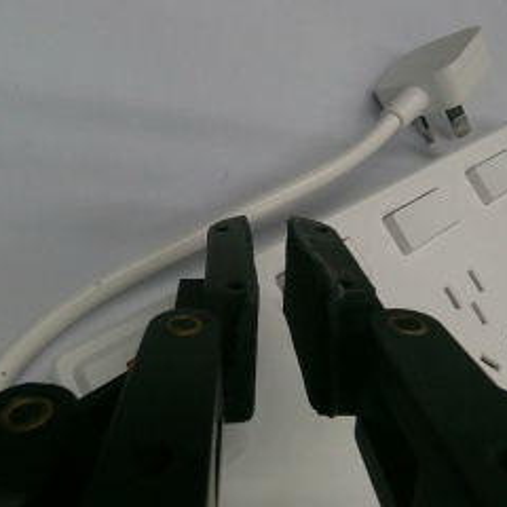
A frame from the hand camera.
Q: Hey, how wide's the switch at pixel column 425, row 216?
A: approximately 1.4 centimetres
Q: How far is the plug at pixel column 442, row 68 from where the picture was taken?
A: approximately 16.3 centimetres
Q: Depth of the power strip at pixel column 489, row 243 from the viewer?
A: approximately 15.7 centimetres
